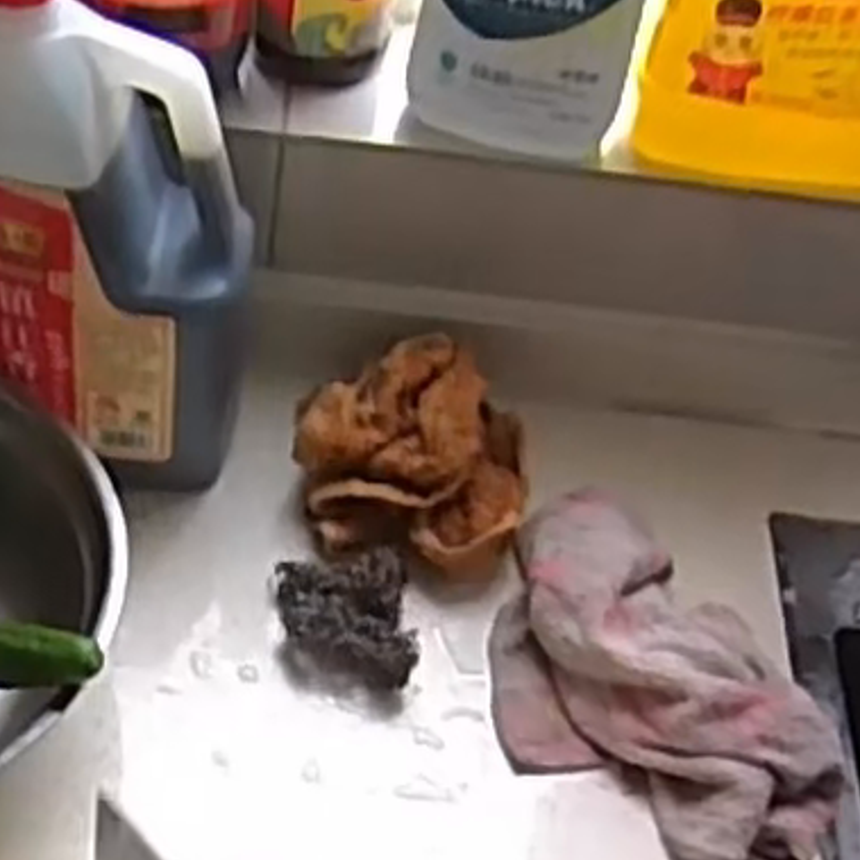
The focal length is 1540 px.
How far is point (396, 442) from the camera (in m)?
0.717
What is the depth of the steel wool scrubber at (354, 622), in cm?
71.4
